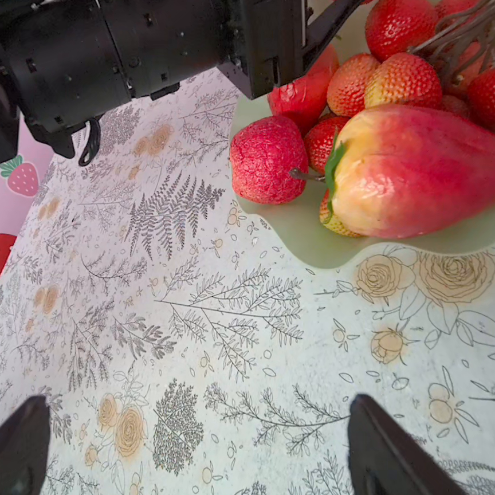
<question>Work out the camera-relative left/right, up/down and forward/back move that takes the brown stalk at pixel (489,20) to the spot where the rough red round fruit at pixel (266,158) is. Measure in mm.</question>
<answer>101 to the left, 58 down, 46 forward</answer>
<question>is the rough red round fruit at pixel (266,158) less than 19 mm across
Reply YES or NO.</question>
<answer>NO</answer>
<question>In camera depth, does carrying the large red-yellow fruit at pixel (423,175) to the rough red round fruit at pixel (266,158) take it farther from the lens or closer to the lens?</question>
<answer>farther</answer>
